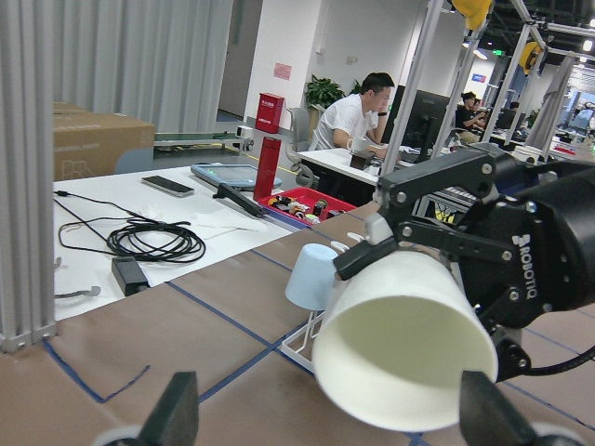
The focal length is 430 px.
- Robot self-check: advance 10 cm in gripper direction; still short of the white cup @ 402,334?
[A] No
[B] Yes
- [A] No
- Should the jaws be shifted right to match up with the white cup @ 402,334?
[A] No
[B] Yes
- [B] Yes
